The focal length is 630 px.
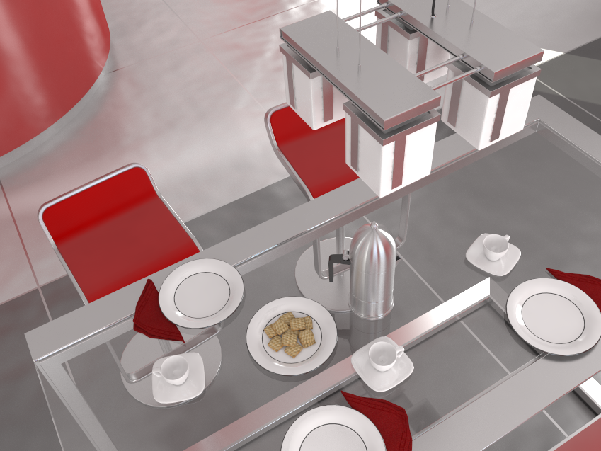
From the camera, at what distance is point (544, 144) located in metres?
1.89

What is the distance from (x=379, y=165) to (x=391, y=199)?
2.79 feet

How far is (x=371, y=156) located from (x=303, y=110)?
212mm

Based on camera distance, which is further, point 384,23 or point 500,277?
point 500,277

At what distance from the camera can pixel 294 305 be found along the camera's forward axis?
5.05 ft

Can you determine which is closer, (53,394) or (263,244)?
(53,394)

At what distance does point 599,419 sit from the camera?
90.5 inches

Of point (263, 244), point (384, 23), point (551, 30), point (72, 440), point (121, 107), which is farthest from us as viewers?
point (551, 30)

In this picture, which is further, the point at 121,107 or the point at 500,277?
the point at 121,107

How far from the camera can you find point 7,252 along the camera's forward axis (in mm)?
3062

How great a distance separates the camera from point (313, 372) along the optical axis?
1.43 meters

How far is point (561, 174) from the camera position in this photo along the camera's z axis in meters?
1.80

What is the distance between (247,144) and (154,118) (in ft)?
2.08

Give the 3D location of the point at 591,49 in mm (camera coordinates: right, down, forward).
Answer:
(1828, -1104, 3930)

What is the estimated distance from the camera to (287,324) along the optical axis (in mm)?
1501

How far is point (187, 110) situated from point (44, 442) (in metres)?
2.04

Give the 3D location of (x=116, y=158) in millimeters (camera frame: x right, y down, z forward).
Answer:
(-1025, -371, 3481)

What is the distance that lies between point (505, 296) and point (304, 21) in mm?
862

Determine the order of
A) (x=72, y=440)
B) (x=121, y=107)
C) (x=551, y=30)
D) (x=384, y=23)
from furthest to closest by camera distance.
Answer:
(x=551, y=30)
(x=121, y=107)
(x=72, y=440)
(x=384, y=23)

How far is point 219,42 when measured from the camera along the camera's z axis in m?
4.23

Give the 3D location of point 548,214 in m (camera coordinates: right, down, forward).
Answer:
(0.67, -0.03, 1.70)

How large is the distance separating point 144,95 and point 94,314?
2559 mm

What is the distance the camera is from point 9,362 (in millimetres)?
2646
